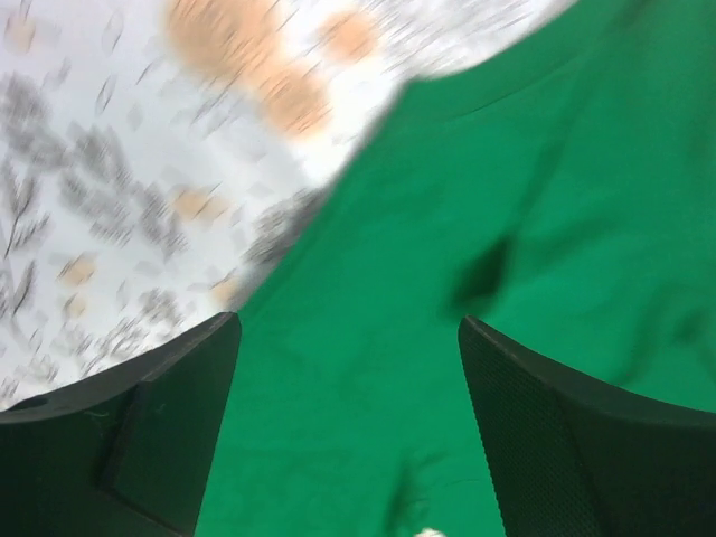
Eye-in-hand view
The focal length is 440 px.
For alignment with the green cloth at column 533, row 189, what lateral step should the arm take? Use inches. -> 4 inches right
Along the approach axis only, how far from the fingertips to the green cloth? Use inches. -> 4 inches
